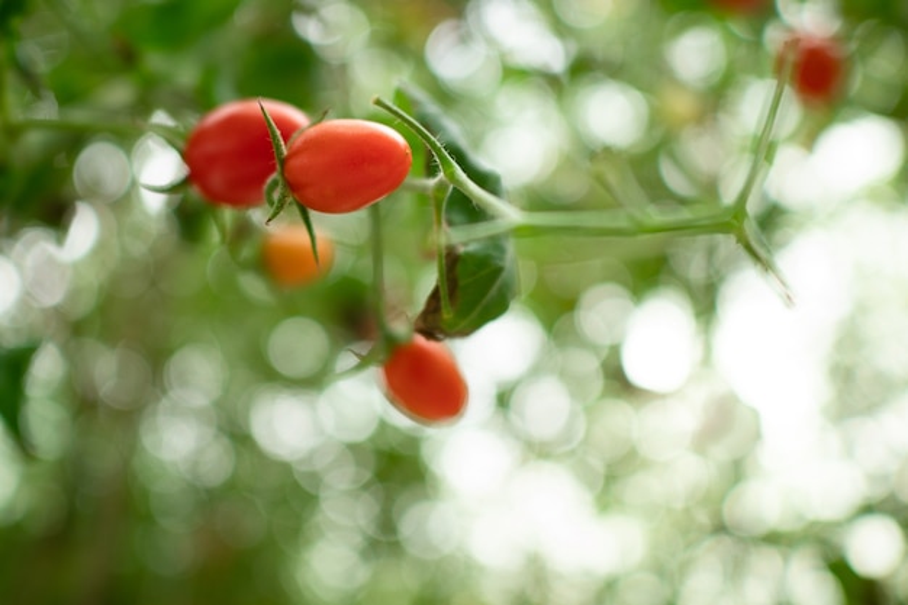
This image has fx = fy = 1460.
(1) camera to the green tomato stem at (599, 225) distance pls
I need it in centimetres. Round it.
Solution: The depth is 42 centimetres.
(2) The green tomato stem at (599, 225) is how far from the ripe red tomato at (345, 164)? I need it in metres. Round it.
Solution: Estimated: 0.09 metres.
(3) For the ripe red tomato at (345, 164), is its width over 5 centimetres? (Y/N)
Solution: N
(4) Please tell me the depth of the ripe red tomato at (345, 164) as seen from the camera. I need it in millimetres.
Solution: Looks like 372 millimetres.
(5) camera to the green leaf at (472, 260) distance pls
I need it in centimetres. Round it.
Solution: Roughly 40 centimetres.
